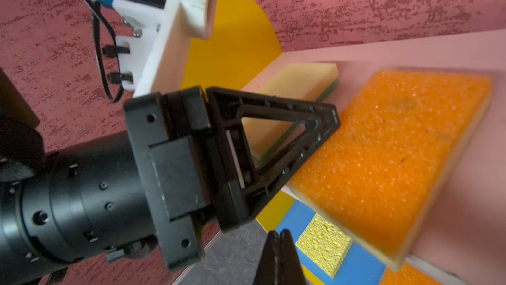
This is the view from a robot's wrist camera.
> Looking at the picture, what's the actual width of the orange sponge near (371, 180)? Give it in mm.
Best guess: 69 mm.
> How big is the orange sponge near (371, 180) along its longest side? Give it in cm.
About 11.3 cm, I think.
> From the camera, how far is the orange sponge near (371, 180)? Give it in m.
It's about 0.111 m away.
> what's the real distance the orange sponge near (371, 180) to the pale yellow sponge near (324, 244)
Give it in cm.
Just about 29.3 cm.
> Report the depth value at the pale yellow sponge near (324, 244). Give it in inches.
Roughly 14.0 in.
